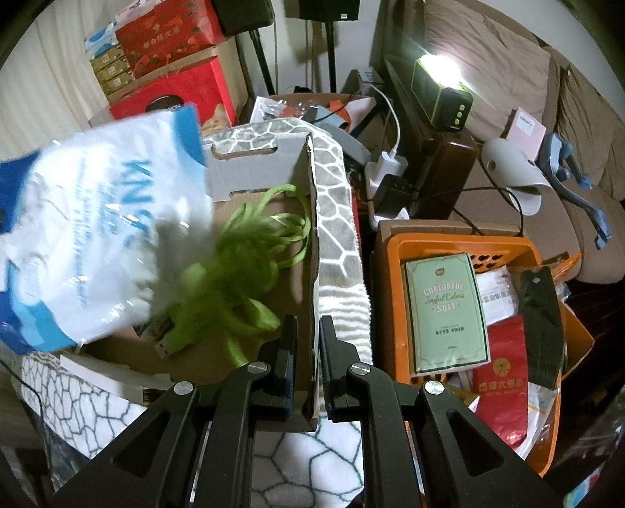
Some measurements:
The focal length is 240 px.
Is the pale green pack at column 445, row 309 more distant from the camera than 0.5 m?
no
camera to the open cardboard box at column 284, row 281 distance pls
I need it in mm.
172
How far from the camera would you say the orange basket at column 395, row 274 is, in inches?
9.6
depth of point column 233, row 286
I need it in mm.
161
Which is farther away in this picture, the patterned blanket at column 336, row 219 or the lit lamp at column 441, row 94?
lit lamp
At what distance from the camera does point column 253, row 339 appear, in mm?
149
